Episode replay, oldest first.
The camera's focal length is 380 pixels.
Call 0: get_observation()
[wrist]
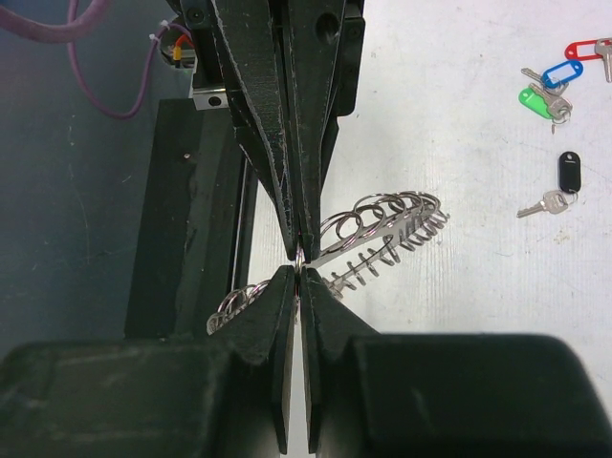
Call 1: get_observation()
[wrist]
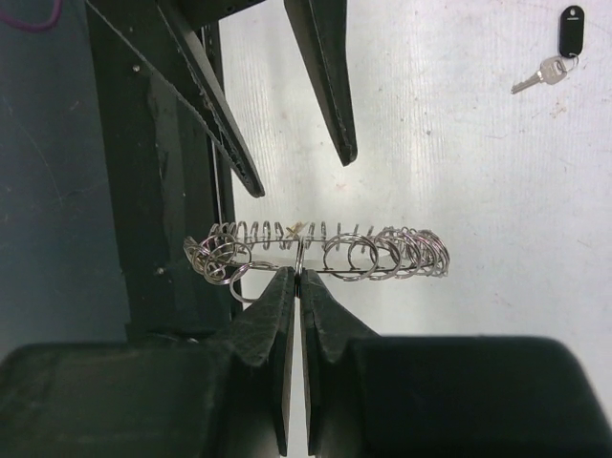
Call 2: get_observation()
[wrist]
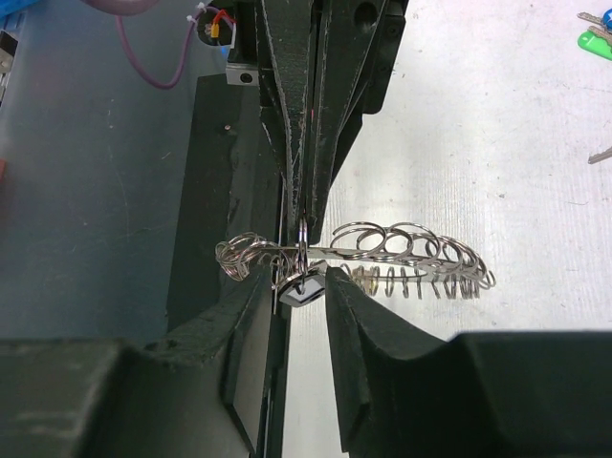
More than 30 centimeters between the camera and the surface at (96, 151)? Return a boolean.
True
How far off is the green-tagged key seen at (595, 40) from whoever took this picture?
Approx. 40.9 centimeters.
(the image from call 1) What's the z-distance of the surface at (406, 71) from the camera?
Approx. 39.5 centimeters.
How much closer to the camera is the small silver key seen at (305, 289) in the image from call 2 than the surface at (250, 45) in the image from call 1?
24.8 centimeters.
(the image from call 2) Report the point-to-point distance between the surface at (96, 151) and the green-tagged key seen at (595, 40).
Approx. 64.8 centimeters.
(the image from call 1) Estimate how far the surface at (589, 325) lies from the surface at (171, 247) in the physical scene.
Approx. 48.1 centimeters.
